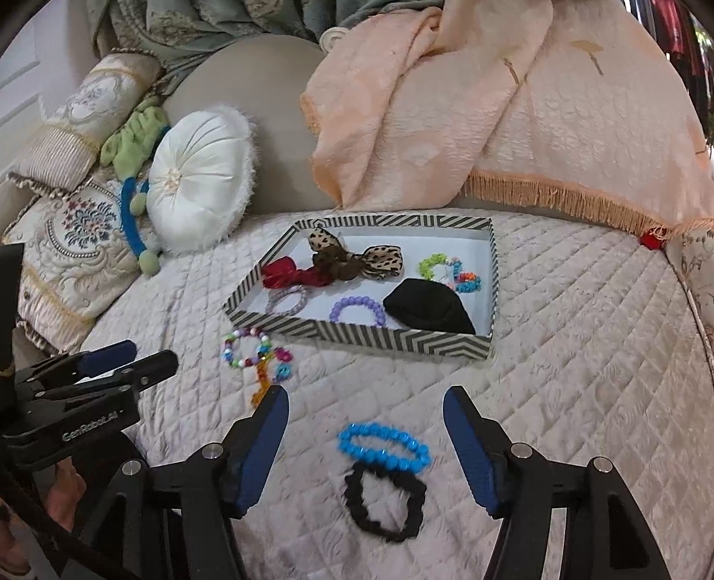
**Question:** How far back from the lens is the point at [453, 197] (cm)? Tell me briefly.
**Answer:** Close to 48.9 centimetres.

**Question:** Camera distance of the point at [408, 197] (cm)? Tell me briefly.
**Answer:** About 51.9 centimetres from the camera.

**Question:** What is the Euclidean distance between the point at [453, 197] and the black scrunchie at pixel [386, 504] (cm)? Answer in a sentence.
**Answer:** That's roughly 47.3 centimetres.

**Question:** Give an estimate of the distance between the point at [511, 351] and the point at [153, 275]. (Unit: cm) Answer in a sentence.
**Answer:** It comes to 77.5 centimetres.

